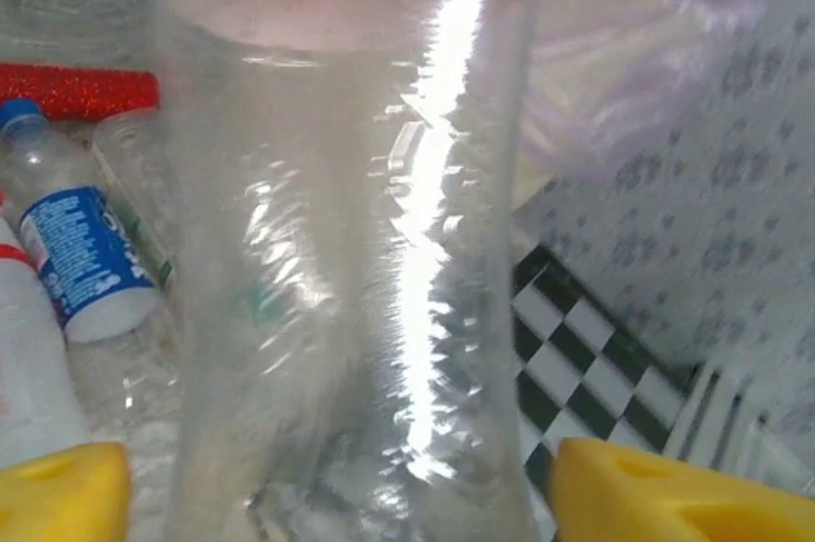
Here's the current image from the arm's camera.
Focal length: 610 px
Should a centred tool travel towards or away from the right side of the frame to grab the blue-labelled bottle at x=94, y=276?

Away from.

If I crop the image to keep only what lies left of the gripper, will the blue-labelled bottle at x=94, y=276 still be in the crop?

Yes.

